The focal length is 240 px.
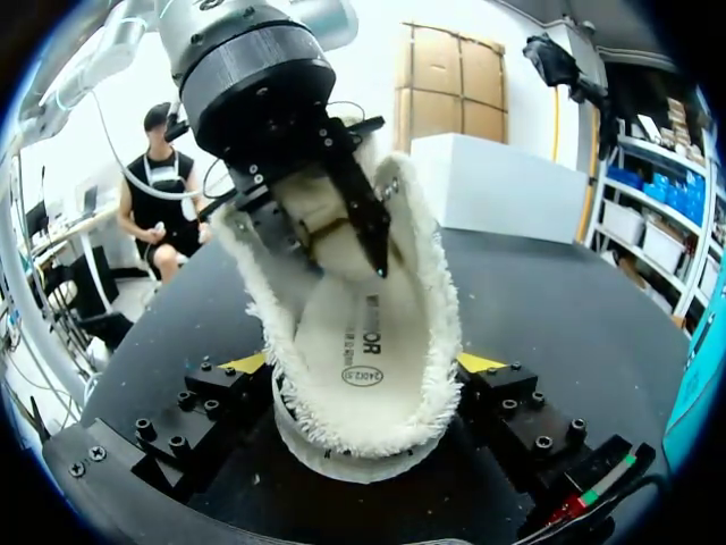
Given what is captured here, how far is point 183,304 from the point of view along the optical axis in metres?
0.161

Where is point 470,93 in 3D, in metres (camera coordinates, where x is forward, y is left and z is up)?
(1.128, -0.692, 1.137)

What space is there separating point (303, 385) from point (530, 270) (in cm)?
27.0

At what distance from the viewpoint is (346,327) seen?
0.124 m

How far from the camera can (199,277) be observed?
0.201 meters

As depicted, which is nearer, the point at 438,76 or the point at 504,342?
the point at 504,342

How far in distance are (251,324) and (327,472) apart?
115 mm

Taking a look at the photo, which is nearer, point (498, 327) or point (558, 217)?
point (498, 327)

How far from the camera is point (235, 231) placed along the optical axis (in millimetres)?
120

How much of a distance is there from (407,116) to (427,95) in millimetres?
197

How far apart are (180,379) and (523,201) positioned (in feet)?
1.506

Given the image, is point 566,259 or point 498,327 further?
point 566,259

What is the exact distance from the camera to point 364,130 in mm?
143

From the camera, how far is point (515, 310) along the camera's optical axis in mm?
169

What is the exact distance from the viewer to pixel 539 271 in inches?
9.12

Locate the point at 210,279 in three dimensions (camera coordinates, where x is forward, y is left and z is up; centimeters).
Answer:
(19.9, 14.7, -1.0)

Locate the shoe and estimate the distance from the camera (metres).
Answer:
[342, 449], 0.060 metres

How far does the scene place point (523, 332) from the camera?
0.146m
